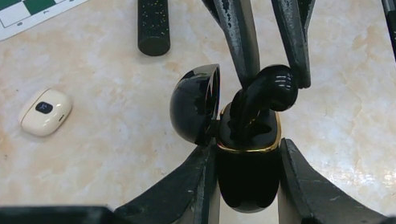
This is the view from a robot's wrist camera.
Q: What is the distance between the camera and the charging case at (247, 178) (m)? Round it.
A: 0.11
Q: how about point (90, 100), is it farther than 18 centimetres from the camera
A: Yes
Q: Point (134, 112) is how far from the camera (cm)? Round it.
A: 41
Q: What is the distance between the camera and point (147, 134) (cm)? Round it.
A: 39
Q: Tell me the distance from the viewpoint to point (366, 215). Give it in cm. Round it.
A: 7
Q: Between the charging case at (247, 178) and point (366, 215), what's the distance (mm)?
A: 47
